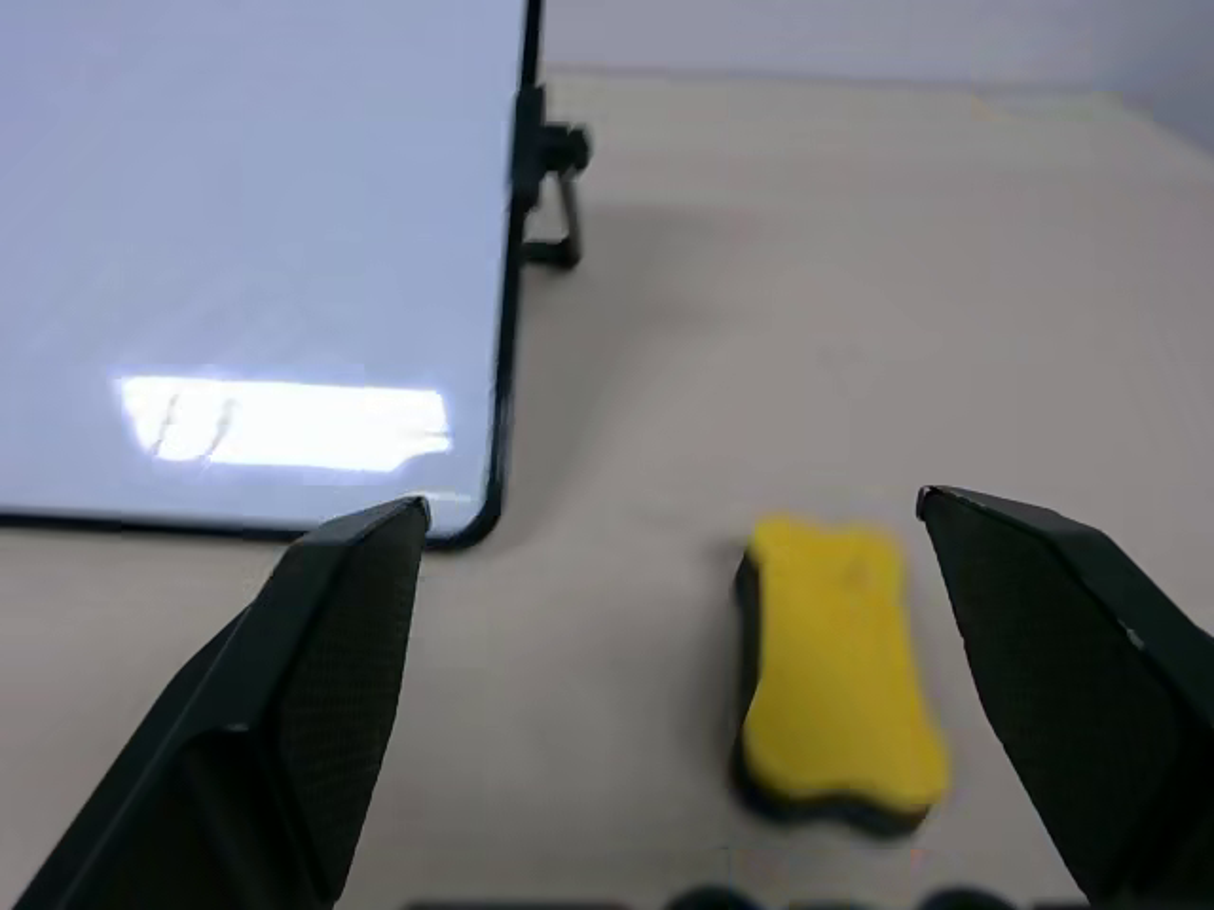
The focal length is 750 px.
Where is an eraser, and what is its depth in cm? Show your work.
Location: (835, 666)
Edges: (839, 820), (845, 527)
Apparent size = sqrt((845 - 839)**2 + (820 - 527)**2) = 293 px
Real size ~ 7.2 cm
Distance from the camera = focal length * real size / apparent size = 750 * 7.2 / 293 = 18.4 cm
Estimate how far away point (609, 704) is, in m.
0.18
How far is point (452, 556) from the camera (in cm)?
21.0
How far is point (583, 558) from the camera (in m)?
0.21
